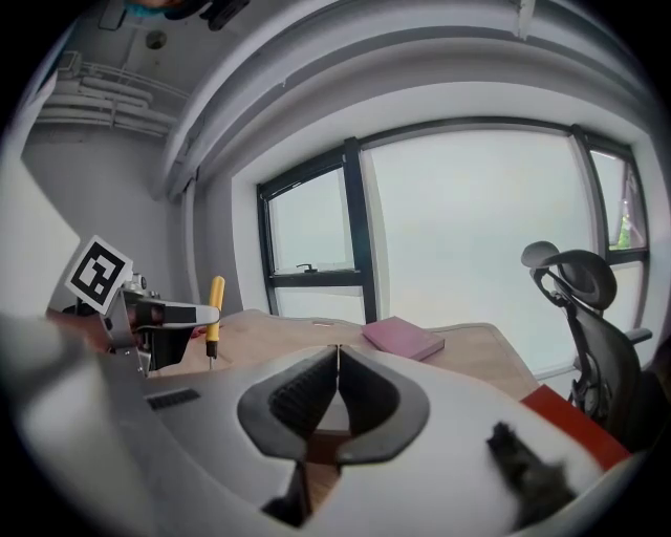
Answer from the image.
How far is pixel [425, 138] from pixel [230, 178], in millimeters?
1475 mm
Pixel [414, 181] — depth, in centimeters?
82.0 cm
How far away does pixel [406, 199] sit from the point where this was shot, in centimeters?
85.7 cm
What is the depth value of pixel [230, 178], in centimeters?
106.7 cm
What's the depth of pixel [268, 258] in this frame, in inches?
52.1 in
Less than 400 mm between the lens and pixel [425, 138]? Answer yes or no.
no
